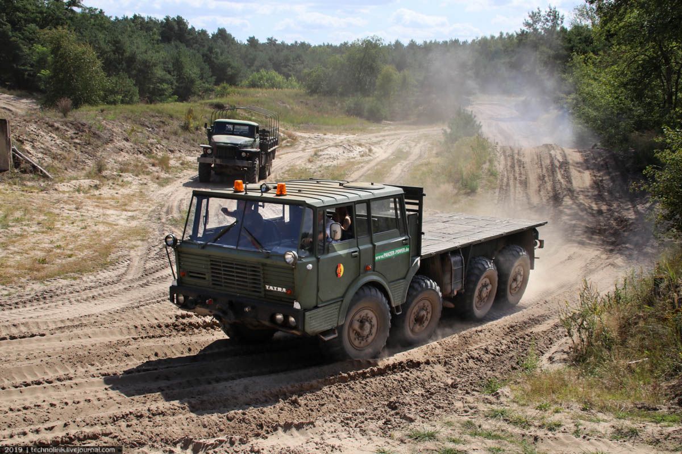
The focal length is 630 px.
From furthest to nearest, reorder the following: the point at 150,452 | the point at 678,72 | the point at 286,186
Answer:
the point at 678,72 > the point at 286,186 > the point at 150,452

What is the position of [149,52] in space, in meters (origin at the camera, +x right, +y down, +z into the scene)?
(-15.20, -13.89, 49.97)

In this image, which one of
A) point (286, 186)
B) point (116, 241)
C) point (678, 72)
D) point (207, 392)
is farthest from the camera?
point (678, 72)

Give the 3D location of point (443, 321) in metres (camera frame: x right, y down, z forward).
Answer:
(1.57, 1.45, 9.65)

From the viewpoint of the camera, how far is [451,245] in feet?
29.0

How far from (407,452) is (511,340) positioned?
3.91 meters

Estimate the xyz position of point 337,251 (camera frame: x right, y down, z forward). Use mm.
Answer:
(-34, 272, 6914)

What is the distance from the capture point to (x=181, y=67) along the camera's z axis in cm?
5288

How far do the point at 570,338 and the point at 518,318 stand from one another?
6.26 feet

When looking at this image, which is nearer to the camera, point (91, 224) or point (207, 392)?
point (207, 392)

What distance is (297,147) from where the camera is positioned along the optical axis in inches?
1215

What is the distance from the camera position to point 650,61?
17.6 metres

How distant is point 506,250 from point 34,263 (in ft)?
28.0

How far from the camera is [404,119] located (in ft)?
171

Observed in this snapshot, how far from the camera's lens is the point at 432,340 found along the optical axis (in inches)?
345

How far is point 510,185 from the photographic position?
20.4 m

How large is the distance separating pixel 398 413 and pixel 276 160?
21.5 m

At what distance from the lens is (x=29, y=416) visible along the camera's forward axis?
577 cm

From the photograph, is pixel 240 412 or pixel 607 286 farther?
pixel 607 286

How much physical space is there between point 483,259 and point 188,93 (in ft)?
156

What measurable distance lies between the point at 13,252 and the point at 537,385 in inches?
397

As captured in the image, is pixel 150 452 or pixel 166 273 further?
pixel 166 273

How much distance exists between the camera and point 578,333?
25.7 feet
